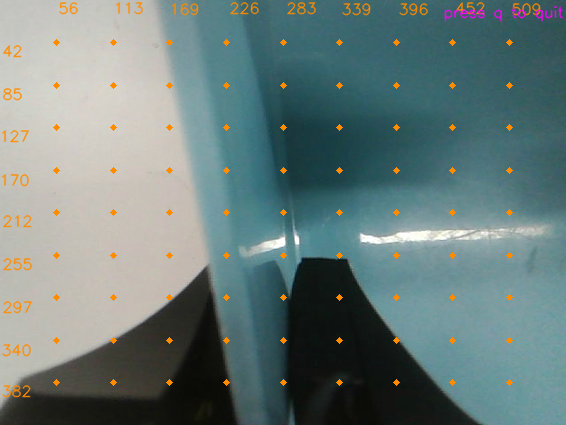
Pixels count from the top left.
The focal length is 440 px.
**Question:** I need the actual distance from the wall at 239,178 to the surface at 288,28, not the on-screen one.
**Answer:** It's about 5.8cm.

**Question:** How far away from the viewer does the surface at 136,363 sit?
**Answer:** Looks like 6.2cm.

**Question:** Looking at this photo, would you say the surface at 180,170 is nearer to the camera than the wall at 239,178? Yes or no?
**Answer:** no

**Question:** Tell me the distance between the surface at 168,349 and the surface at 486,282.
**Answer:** They're about 13.8cm apart.

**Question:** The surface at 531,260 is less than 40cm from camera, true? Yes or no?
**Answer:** yes

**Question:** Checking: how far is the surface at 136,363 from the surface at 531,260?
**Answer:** Around 15.2cm.

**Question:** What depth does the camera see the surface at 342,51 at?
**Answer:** Approximately 15.1cm.

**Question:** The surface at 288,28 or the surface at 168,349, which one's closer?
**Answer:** The surface at 168,349.

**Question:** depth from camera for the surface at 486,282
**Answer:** Roughly 16.5cm from the viewpoint.

